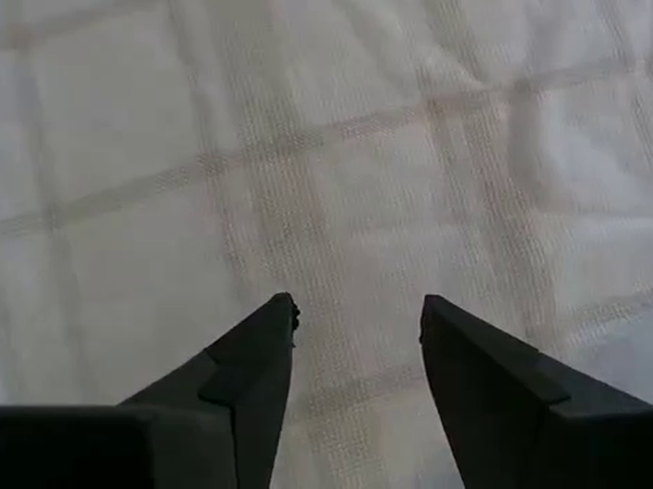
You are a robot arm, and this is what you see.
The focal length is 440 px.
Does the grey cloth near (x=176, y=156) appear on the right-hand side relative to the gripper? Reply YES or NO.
NO

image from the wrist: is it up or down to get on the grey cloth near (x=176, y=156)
up

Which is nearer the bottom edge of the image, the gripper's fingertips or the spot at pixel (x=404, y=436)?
the spot at pixel (x=404, y=436)

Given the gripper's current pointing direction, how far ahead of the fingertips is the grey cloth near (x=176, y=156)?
0.038 m

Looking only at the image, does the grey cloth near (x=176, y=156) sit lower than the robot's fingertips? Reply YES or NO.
NO

